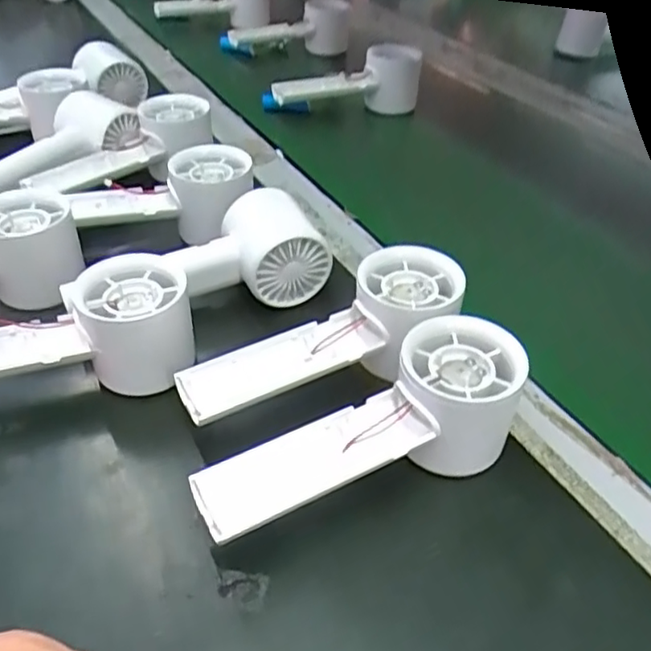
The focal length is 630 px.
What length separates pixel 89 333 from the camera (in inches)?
12.13

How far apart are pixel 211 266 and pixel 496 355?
174 mm

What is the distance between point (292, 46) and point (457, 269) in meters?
0.59

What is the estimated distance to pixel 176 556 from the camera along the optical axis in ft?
0.89

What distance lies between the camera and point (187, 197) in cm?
42.9

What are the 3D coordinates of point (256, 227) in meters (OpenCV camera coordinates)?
(-0.042, -0.060, 0.388)

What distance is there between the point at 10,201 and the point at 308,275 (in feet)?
0.63

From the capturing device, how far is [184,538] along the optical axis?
277 millimetres

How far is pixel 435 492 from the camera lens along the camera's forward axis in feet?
0.97

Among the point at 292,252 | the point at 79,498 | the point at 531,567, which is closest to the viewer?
the point at 531,567

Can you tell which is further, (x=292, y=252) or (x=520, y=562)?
(x=292, y=252)

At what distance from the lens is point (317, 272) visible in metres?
0.39

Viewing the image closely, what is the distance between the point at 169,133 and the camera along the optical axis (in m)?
0.50

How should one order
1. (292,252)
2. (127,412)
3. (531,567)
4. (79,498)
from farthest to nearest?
(292,252)
(127,412)
(79,498)
(531,567)

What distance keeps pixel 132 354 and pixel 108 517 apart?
0.280 feet

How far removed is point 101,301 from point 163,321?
3.9 centimetres

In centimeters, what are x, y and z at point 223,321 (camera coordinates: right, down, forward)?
(-6.7, -0.3, 41.4)

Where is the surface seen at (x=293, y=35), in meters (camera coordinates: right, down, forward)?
(-0.041, -0.376, 0.818)

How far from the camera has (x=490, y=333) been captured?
30.4cm

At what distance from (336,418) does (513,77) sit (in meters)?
0.60

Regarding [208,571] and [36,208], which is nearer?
[208,571]

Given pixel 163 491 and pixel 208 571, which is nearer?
pixel 208 571

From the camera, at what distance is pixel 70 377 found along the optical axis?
367mm
